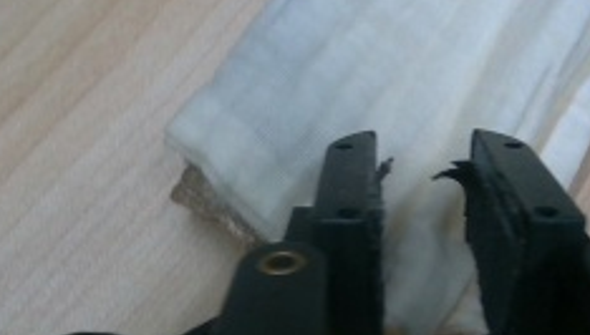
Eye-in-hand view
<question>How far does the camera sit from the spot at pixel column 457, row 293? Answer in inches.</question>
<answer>3.8 in</answer>
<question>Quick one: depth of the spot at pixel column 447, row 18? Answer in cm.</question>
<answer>12.3 cm</answer>
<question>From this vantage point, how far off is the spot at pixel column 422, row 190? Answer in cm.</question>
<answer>10.5 cm</answer>
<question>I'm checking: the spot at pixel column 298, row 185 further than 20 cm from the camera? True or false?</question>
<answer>false</answer>
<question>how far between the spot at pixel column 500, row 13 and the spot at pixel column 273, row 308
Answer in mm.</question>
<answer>94 mm</answer>
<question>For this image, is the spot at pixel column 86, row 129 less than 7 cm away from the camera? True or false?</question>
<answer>false</answer>
